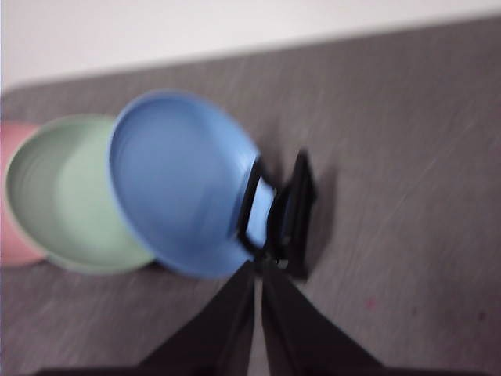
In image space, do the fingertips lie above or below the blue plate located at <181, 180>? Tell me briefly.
The fingertips appear below the blue plate located at <181, 180> in the image.
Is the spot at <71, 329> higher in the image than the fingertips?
No.
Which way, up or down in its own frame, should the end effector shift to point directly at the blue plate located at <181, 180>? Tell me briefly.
Shift down.
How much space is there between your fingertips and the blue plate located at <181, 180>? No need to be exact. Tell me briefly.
Looks like 26 centimetres.
